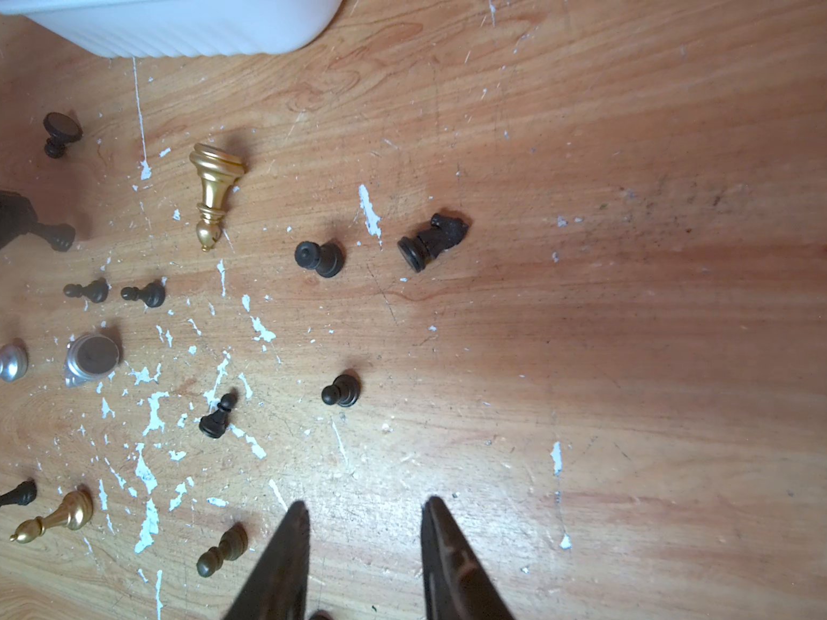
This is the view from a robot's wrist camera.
Query: Is the gap between the fingertips and the small black pawn @ (317, 258) smaller than 0.2 metres?
Result: yes
Query: Where is the gold pawn @ (74, 512) left-right relative to the gripper fingers, and how far, in m?
Result: 0.213 metres to the left
Query: What is the depth value of the gold pawn @ (74, 512), in m?
Result: 0.260 metres
